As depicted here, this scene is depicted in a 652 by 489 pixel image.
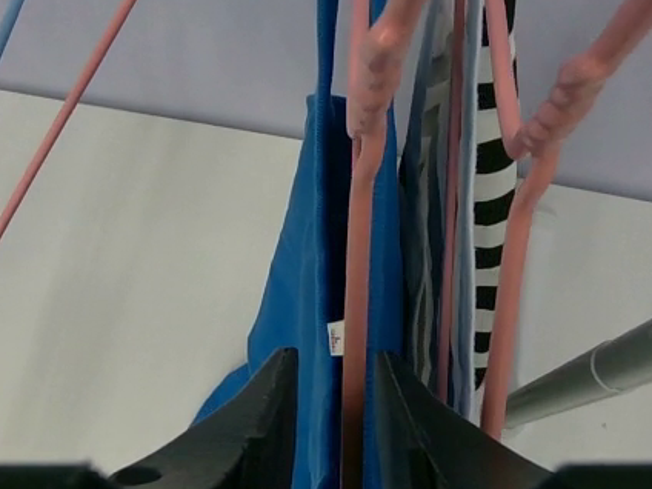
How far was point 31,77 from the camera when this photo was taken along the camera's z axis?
0.580 metres

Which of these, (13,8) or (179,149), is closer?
(13,8)

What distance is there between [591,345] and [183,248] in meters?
0.367

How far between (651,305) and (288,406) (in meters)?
0.501

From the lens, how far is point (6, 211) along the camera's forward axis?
1.805 feet

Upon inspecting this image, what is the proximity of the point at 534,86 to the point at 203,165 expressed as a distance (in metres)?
0.299

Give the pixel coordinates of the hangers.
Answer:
[357,260]

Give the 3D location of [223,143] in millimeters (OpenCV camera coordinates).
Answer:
(-97, -95, 580)

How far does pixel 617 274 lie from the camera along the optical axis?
529 millimetres

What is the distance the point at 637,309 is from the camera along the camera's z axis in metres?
0.518

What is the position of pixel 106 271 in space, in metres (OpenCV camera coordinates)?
(-0.194, 0.024, 0.537)

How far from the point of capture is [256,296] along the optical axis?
52.8 cm

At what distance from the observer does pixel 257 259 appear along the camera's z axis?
540 mm

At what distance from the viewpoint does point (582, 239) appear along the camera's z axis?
540mm

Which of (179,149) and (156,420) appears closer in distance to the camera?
(156,420)

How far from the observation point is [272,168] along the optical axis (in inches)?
22.49

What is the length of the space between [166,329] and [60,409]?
0.107m

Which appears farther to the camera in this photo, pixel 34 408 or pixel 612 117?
pixel 34 408
